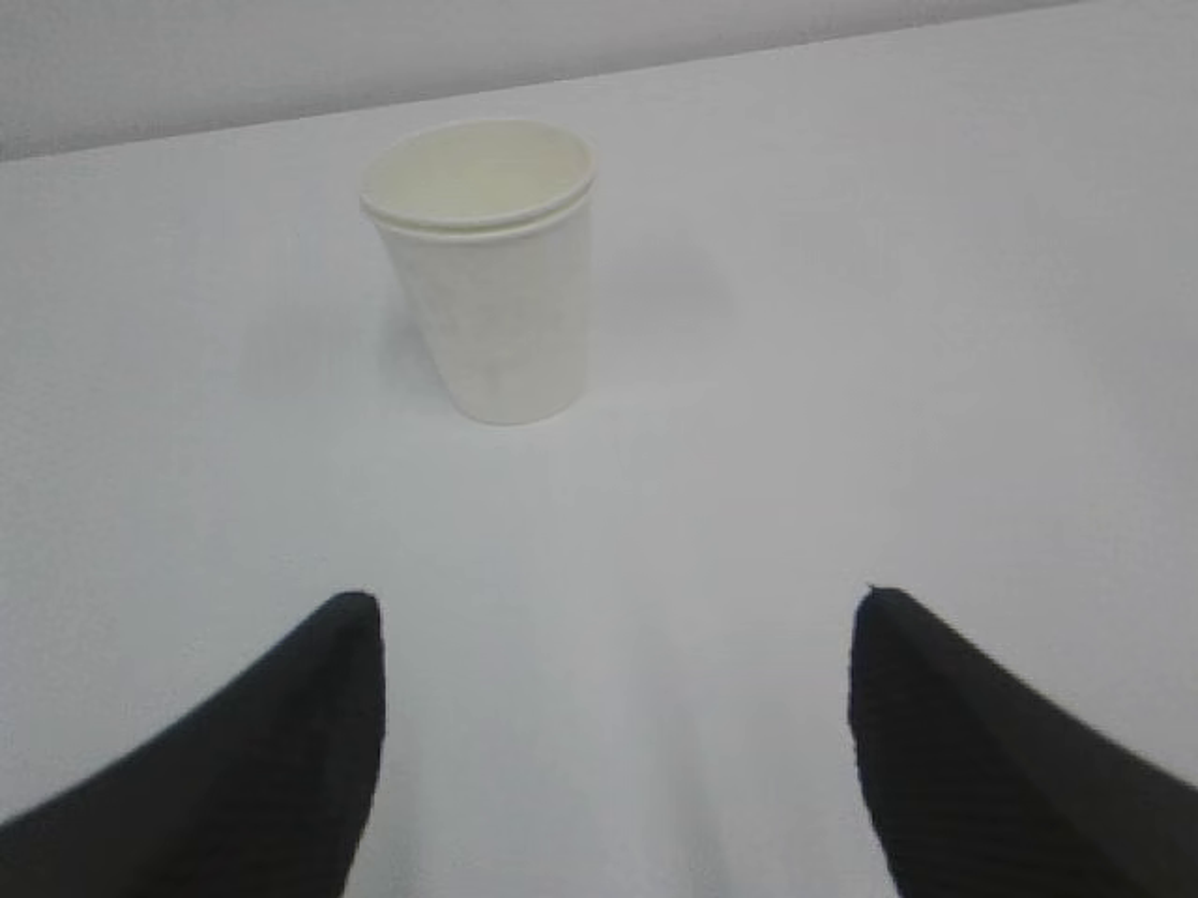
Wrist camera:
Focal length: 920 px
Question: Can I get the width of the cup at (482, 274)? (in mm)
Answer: Approx. 63 millimeters.

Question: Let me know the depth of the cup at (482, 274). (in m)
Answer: Approx. 0.277 meters.

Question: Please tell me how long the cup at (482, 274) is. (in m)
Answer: Approx. 0.101 meters.

